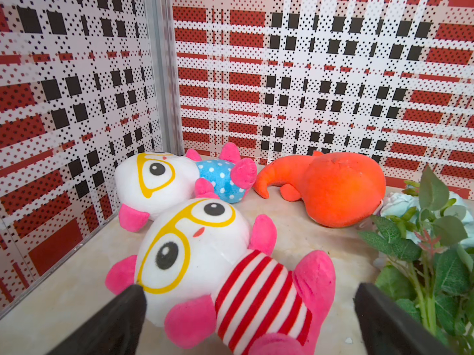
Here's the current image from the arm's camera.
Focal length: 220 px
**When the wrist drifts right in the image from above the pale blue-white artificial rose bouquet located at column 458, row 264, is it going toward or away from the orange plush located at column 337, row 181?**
away from

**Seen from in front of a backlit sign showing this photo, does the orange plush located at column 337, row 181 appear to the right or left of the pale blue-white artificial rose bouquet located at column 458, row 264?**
left

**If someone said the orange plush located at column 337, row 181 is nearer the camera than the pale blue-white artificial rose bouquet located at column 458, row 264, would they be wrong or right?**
wrong

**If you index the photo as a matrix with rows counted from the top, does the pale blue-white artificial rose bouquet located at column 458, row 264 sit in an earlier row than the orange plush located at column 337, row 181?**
no

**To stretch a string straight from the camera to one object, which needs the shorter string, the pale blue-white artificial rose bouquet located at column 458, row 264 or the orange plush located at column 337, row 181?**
the pale blue-white artificial rose bouquet

